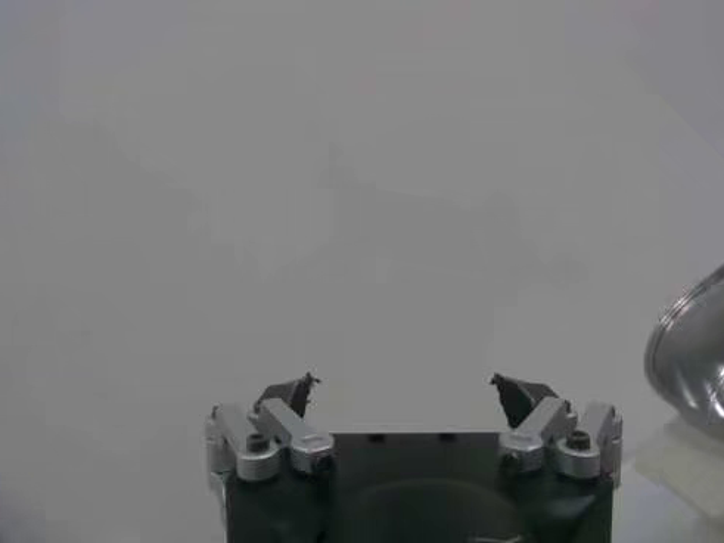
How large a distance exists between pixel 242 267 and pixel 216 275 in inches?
1.44

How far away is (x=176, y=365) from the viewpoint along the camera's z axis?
2.146ft

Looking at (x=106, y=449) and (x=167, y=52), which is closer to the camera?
(x=167, y=52)

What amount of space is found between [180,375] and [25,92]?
0.41 m

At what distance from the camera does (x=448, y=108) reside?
1.966 ft

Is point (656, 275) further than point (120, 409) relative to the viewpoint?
No

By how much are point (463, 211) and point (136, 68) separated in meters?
0.45

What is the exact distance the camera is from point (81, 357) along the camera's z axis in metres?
0.66

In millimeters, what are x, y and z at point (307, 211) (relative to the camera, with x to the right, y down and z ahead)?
(-69, -76, 623)

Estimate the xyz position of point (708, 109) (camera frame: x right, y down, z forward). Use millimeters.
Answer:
(425, -198, 575)

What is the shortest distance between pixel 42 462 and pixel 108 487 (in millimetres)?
99

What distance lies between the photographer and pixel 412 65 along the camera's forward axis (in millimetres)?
598

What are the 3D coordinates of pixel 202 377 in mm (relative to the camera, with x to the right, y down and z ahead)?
(-212, 141, 654)

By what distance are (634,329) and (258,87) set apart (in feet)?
1.88

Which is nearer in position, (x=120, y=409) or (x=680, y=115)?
(x=680, y=115)

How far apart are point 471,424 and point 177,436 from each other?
1.305 feet

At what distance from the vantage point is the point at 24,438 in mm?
677

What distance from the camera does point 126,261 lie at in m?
0.64

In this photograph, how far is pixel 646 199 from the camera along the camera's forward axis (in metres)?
0.59

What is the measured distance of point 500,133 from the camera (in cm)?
59.8

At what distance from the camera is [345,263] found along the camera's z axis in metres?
0.63
